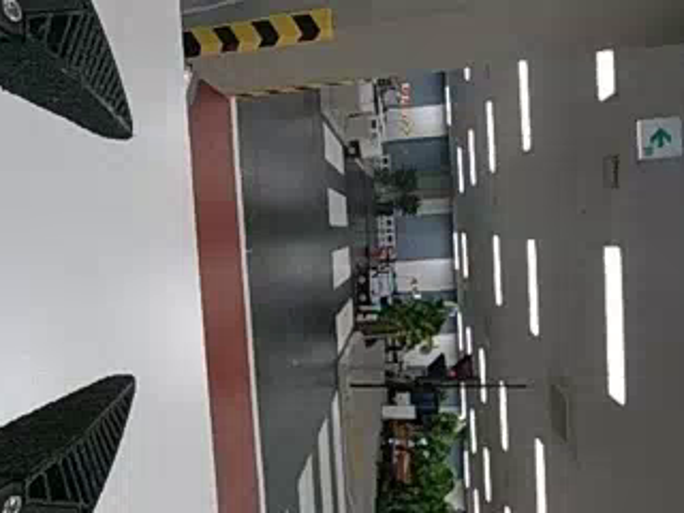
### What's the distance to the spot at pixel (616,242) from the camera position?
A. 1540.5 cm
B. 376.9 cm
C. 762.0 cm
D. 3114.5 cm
B

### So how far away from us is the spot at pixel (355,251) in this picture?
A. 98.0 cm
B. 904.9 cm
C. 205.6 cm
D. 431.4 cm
B

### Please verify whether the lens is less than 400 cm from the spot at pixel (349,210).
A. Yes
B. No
B

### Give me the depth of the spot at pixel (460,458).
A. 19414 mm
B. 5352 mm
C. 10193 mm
C

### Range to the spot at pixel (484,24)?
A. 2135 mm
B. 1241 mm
A

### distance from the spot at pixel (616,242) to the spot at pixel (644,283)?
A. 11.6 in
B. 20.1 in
B

